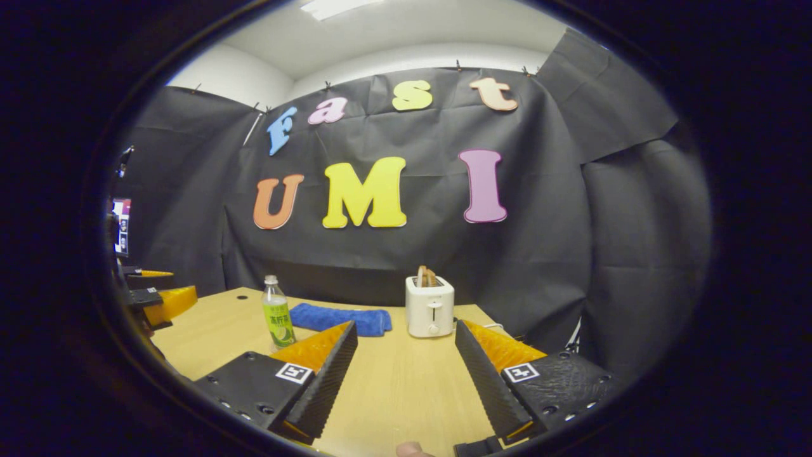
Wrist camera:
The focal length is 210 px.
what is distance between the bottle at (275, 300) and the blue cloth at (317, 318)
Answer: 11.8 in
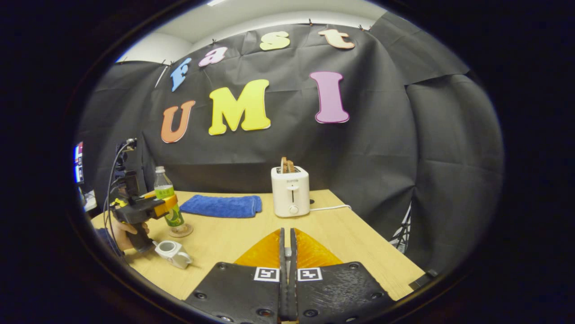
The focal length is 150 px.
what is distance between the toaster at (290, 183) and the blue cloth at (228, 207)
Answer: 11.9 in
